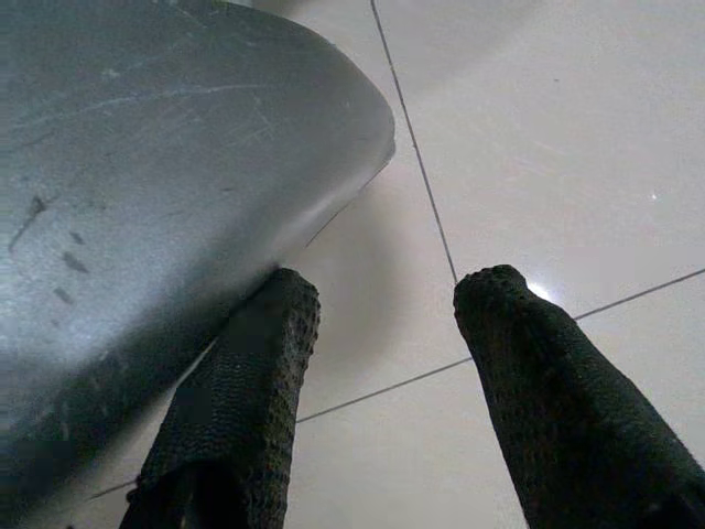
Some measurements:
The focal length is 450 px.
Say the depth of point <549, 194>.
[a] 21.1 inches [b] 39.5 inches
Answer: a
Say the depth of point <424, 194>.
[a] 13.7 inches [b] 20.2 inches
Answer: b
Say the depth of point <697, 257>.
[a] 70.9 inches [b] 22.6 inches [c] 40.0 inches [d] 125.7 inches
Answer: b
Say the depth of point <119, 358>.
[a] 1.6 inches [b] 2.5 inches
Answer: b
